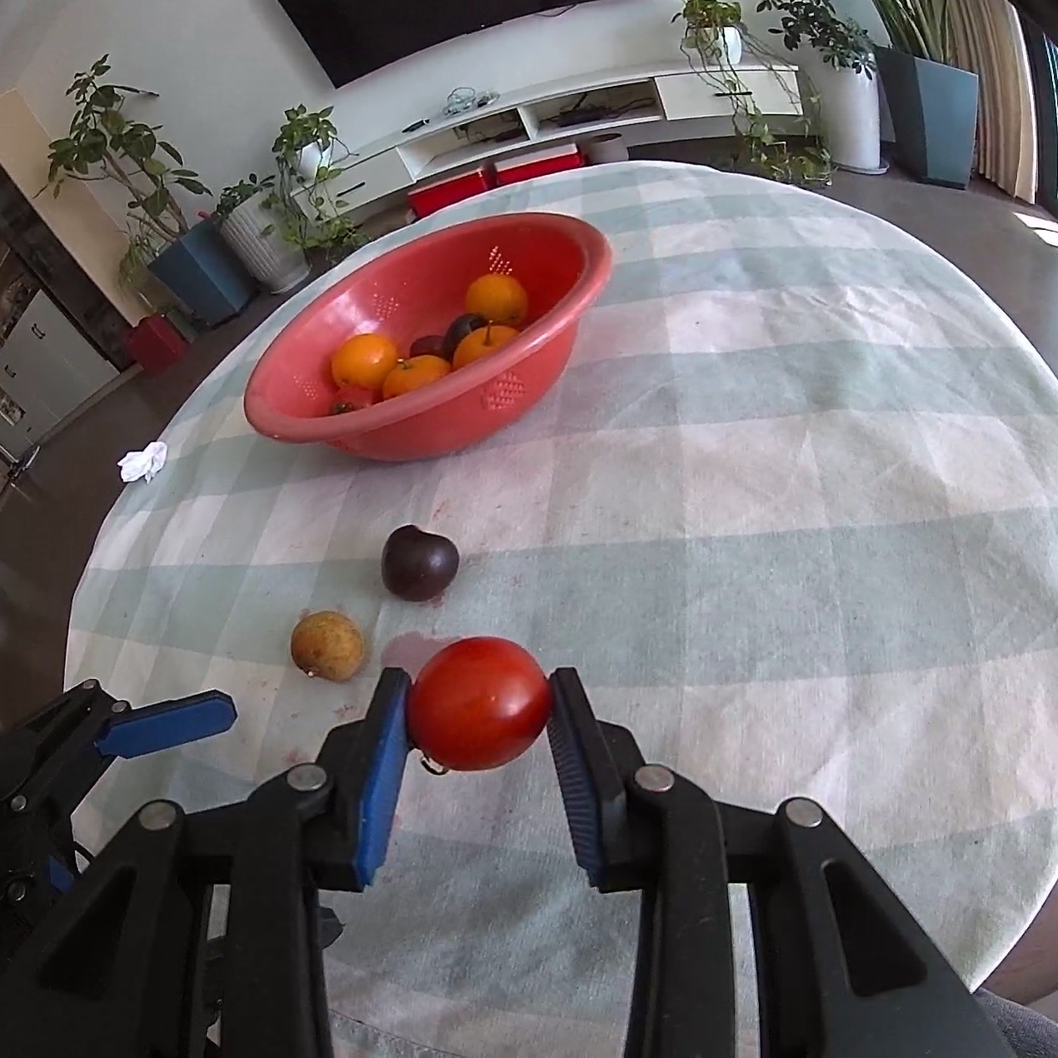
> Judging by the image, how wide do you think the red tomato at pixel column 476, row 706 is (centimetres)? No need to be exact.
3 cm
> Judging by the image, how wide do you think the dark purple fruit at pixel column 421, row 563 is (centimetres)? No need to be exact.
3 cm
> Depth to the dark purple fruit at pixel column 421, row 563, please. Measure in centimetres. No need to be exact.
19 cm
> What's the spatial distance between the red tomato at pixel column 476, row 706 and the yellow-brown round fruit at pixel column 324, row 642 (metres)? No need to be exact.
0.09 m
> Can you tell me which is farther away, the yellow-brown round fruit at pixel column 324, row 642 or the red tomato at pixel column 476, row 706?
the yellow-brown round fruit
